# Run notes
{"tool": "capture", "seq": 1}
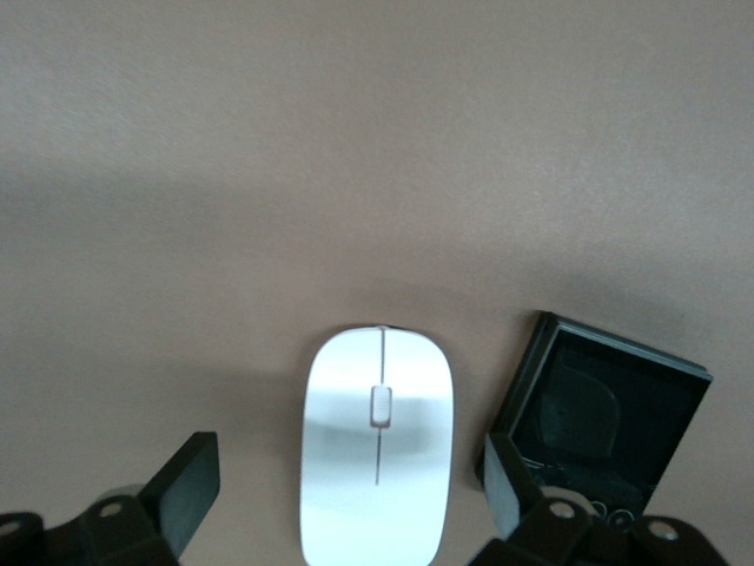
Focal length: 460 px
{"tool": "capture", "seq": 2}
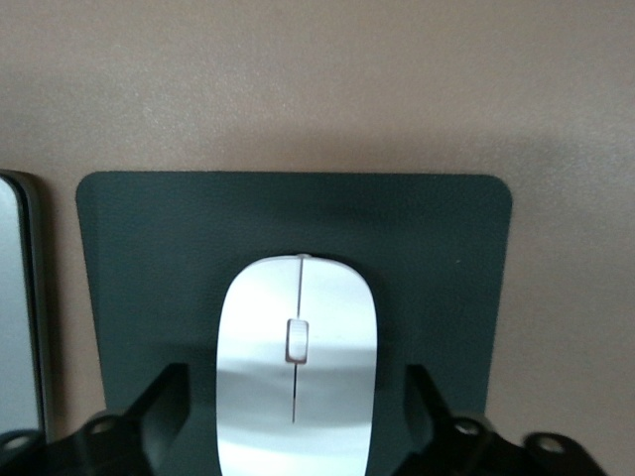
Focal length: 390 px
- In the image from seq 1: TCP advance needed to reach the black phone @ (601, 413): 0.7in
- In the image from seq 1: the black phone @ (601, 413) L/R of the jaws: Right
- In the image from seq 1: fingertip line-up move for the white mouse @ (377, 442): 0.4in to the right, then 0.3in up
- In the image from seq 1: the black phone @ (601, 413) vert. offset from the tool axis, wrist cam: 0.4in up
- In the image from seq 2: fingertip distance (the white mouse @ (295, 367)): 1.2in
